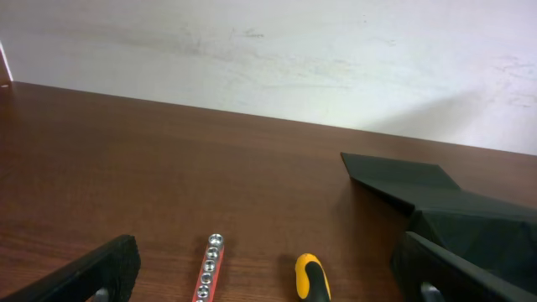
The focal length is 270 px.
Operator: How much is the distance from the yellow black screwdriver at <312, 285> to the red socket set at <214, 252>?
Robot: 9.7 centimetres
